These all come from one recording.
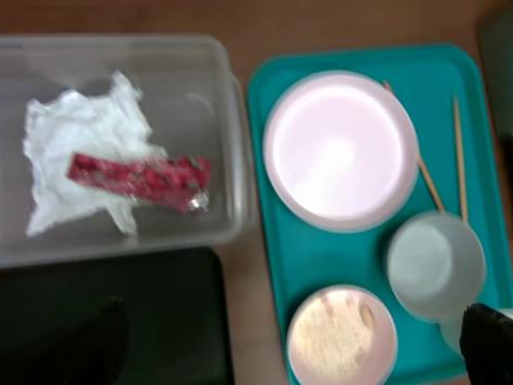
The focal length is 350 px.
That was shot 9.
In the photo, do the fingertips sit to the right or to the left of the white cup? left
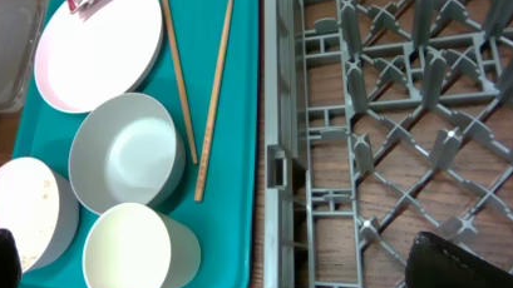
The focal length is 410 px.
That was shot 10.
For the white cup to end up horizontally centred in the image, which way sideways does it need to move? right
